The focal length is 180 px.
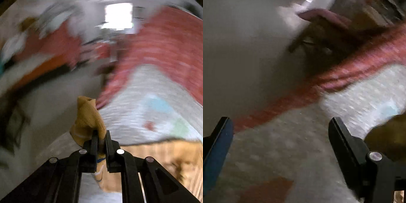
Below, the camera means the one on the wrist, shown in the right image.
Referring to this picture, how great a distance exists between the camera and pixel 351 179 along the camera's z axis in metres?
0.084

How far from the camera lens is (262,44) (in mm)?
1012

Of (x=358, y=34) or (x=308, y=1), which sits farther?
(x=308, y=1)

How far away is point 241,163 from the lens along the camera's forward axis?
11.52 inches

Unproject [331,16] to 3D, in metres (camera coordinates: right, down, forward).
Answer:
(0.157, -0.455, 0.906)

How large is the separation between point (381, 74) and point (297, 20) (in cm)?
104.7

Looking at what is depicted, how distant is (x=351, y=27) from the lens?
36.11 inches

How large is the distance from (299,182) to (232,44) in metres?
0.801

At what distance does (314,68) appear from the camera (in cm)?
120.2

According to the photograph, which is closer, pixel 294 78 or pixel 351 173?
pixel 351 173

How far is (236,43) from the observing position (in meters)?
0.884

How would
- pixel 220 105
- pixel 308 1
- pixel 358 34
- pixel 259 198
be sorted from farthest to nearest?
pixel 308 1 > pixel 358 34 > pixel 220 105 > pixel 259 198

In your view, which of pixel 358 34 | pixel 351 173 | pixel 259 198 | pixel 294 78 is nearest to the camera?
pixel 351 173

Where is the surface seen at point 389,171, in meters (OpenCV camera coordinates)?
(0.039, 0.033, 0.073)

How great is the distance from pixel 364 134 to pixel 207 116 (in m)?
0.564

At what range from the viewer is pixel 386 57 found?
568 mm

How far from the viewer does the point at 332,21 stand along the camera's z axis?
899 mm

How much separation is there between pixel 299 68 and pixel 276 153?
0.853 m

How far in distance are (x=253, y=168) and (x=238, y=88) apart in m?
0.562

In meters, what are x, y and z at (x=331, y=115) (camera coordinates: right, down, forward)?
(0.069, 0.037, 0.466)

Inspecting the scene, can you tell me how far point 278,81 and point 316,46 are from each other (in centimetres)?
41.1

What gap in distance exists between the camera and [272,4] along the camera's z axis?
1295 mm

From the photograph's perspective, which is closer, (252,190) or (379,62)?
(252,190)
